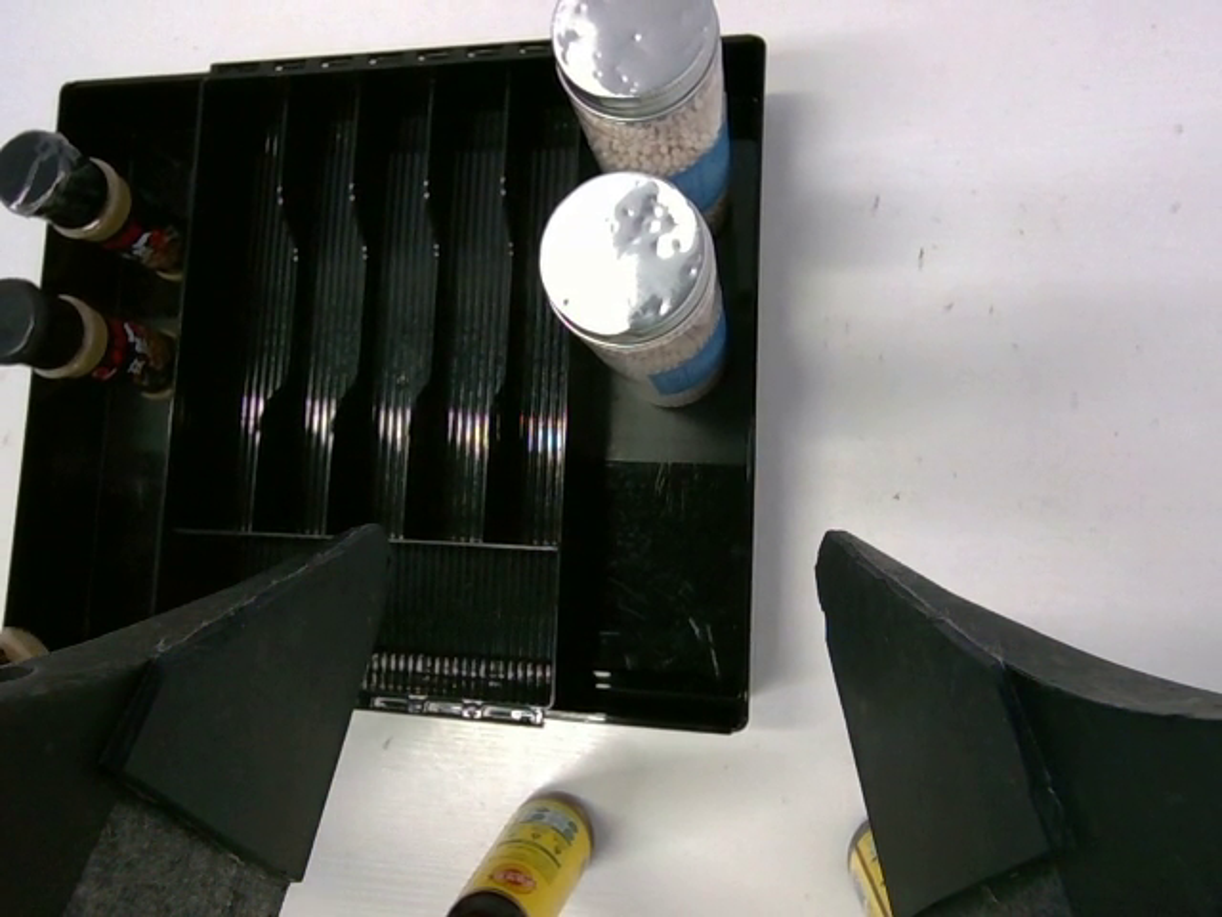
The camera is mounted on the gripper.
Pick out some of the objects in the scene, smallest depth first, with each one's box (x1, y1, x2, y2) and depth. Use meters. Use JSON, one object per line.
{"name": "clear jar with silver lid", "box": [540, 172, 727, 407], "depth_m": 0.243}
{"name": "clear jar with silver lid", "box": [552, 0, 729, 227], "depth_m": 0.253}
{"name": "yellow bottle", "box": [449, 793, 592, 917], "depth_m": 0.314}
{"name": "small black-capped bottle", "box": [0, 130, 183, 279], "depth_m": 0.338}
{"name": "small black-capped bottle", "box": [0, 279, 176, 395], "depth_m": 0.346}
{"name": "black plastic tray", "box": [8, 38, 766, 732], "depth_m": 0.411}

